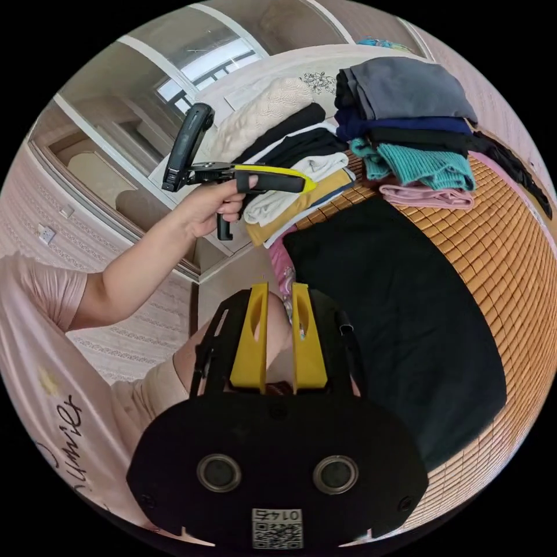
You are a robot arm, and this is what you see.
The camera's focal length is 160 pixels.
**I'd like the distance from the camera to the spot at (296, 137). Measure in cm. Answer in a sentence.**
Its depth is about 22.0 centimetres.

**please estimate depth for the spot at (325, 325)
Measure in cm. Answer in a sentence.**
The spot at (325, 325) sits about 8.2 centimetres away.

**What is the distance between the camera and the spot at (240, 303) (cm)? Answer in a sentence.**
Its depth is about 9.8 centimetres.

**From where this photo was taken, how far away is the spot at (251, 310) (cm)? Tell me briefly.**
Roughly 9.3 centimetres.

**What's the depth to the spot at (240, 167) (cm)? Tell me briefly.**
17.4 centimetres or so.

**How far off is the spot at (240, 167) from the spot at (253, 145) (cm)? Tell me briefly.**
approx 12.4 centimetres

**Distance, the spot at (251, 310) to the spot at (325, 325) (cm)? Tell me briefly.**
Roughly 4.2 centimetres.

